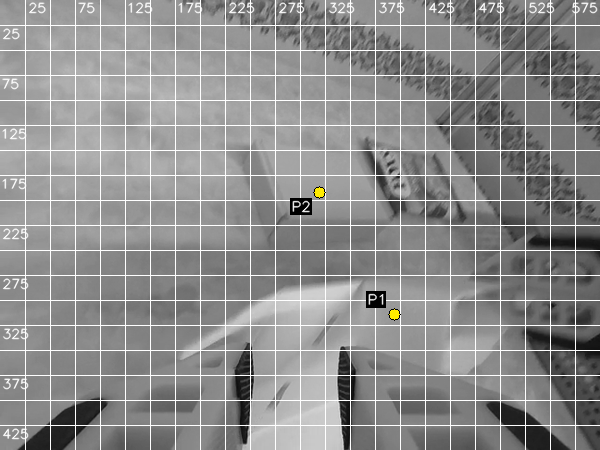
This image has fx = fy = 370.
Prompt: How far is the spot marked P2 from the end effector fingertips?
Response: 0.307 metres

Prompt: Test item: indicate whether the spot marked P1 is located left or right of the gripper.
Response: Right

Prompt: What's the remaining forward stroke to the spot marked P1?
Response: 0.044 metres

